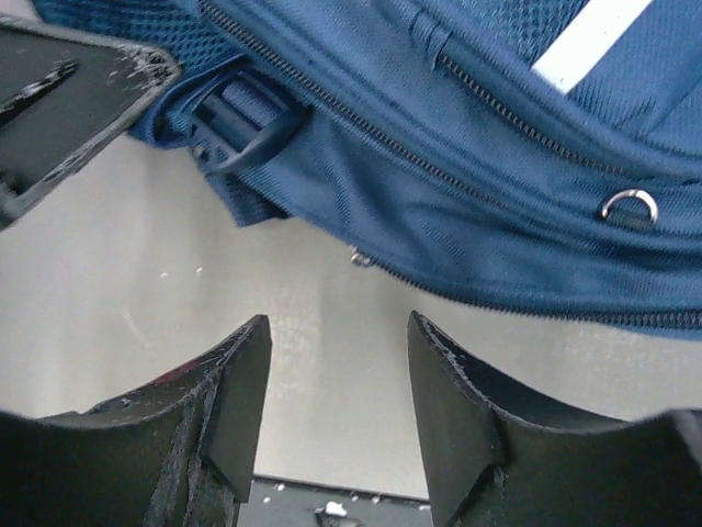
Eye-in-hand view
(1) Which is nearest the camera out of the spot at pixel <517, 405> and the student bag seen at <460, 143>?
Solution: The spot at pixel <517, 405>
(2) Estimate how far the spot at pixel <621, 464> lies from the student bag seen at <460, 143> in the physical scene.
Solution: 9.1 cm
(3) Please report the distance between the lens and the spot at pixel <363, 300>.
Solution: 20.3 cm
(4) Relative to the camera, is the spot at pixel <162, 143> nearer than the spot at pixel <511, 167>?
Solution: No
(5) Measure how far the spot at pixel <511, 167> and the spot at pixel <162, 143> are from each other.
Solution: 12.6 cm
